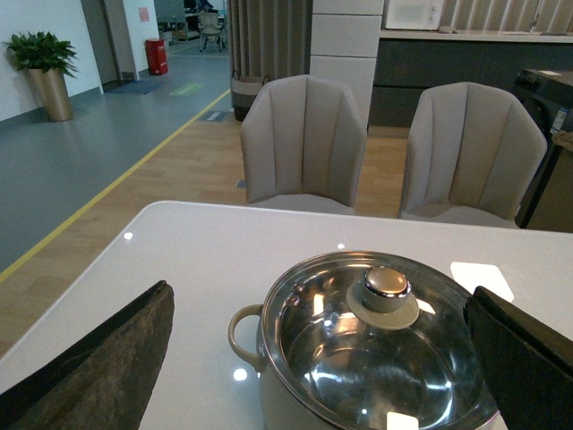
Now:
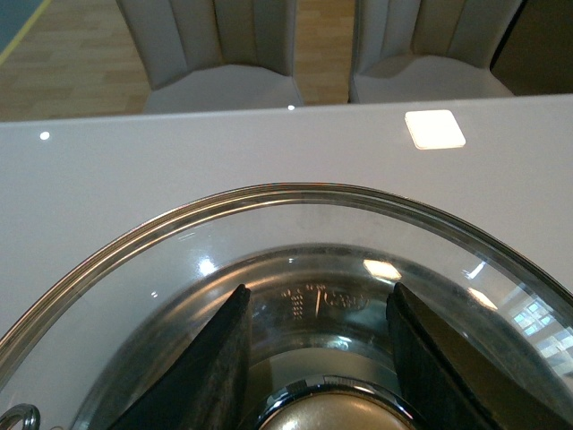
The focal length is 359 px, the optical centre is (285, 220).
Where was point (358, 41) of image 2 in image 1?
[406, 189]
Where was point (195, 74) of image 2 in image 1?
[280, 197]
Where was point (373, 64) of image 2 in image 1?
[417, 206]
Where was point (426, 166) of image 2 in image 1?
[445, 259]
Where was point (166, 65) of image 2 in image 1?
[261, 188]
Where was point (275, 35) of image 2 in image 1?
[344, 177]
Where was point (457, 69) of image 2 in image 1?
[486, 218]
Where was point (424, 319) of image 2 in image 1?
on the gripper
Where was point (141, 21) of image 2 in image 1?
[253, 158]
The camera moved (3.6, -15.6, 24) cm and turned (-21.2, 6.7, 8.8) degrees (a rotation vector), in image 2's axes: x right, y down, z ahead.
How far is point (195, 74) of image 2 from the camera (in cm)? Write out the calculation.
Same point in image 1: (280, 197)
Lens distortion: small
Without the rotation = (280, 197) rotated by (21.2, -6.7, -8.8) degrees = (220, 58)
Parallax in x = 220 - 195 = 25 px
Pixels from centre = 220 - 285 = -65 px
Depth = (focal length · move right - pixels from centre · move ahead) / parallax = (359 · 3.6 - (-65) · 24) / 25 = (1292.4 - (-1560)) / 25 = 2852.4 / 25 = 114.1 cm
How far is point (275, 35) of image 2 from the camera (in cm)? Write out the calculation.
Same point in image 1: (344, 177)
Lens distortion: small
Without the rotation = (344, 177) rotated by (21.2, -6.7, -8.8) degrees = (287, 24)
Parallax in x = 287 - 275 = 12 px
Pixels from centre = 287 - 285 = 2 px
Depth = (focal length · move right - pixels from centre · move ahead) / parallax = (359 · 3.6 - 2 · 24) / 12 = (1292.4 - 48) / 12 = 1244.4 / 12 = 103.7 cm
